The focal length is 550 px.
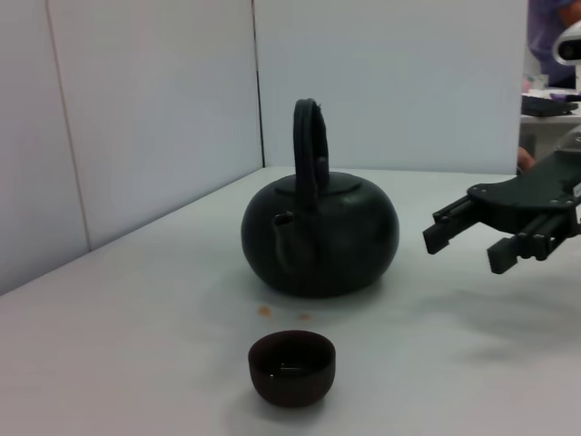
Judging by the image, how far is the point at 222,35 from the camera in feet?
2.640

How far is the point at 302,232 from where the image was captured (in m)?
0.401

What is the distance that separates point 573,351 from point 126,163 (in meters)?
0.494

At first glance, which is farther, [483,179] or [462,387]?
[483,179]

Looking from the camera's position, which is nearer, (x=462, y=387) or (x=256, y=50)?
(x=462, y=387)

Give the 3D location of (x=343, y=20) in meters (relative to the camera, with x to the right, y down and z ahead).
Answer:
(0.089, -0.298, 0.831)

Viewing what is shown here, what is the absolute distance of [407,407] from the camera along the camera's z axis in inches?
12.49

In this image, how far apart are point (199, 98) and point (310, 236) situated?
0.422m

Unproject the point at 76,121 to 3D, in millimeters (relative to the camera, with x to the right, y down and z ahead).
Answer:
(-215, -102, 577)

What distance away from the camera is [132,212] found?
0.667 metres

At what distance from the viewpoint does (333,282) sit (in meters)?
0.431

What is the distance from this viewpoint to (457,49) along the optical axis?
78.7 centimetres

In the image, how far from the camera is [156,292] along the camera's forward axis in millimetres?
492

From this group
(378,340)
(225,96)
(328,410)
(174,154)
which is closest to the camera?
(328,410)

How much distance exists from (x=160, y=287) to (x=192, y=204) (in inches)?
10.75

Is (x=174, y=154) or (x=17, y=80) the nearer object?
(x=17, y=80)

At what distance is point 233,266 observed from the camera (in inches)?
21.14

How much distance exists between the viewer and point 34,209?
541 millimetres

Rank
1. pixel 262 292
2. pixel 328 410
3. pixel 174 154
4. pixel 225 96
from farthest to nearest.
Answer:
pixel 225 96, pixel 174 154, pixel 262 292, pixel 328 410

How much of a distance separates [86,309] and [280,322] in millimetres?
169

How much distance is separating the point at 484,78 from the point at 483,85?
0.033ft

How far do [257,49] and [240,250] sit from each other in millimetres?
443

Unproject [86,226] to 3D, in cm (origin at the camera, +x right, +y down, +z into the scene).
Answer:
(-21.4, 0.7, 60.4)
